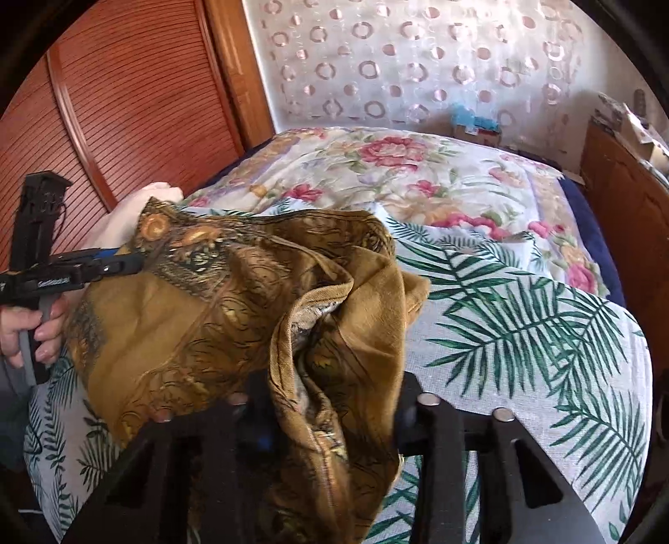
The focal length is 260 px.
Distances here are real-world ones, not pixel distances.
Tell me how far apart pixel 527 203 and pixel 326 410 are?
89.0 cm

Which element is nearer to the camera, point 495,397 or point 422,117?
point 495,397

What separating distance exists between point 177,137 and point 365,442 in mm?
1158

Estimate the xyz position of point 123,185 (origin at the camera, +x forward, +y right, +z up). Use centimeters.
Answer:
(65.4, -74.7, 35.1)

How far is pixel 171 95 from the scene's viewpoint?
2.213ft

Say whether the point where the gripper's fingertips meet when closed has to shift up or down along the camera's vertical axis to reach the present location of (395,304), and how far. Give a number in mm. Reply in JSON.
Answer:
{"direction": "up", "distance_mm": 28}

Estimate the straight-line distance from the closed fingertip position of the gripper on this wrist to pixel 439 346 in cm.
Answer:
7.1

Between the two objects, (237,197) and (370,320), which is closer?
(370,320)

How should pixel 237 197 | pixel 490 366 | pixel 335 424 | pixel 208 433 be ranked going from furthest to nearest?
pixel 237 197
pixel 490 366
pixel 335 424
pixel 208 433

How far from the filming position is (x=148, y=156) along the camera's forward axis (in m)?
0.706

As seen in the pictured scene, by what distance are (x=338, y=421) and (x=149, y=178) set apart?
41.87 inches

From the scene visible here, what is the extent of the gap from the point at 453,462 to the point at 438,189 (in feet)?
2.650

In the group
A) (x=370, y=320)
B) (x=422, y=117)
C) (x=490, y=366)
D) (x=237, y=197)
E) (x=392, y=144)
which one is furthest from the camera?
(x=422, y=117)

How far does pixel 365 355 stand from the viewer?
9.4 cm

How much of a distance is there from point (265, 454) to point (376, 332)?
6.2cm

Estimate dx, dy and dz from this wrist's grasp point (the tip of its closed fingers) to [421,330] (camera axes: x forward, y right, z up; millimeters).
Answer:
(36, 57, 6)

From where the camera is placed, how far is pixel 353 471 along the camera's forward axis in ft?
0.257

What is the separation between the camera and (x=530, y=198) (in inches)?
25.87

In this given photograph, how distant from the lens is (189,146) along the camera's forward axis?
0.860 m

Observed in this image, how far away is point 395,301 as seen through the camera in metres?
0.108

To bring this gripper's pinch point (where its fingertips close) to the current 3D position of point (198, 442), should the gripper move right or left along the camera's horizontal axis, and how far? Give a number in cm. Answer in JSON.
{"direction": "left", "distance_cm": 4.4}

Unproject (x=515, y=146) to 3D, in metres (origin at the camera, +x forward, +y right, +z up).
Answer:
(1.225, 1.194, 0.903)

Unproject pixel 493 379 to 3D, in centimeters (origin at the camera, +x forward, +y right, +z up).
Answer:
(13.1, 9.8, -5.9)

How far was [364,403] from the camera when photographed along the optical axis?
8.7cm

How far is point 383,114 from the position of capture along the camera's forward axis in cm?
153.0

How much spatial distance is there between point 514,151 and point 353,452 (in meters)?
1.843

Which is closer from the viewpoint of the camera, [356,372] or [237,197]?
[356,372]
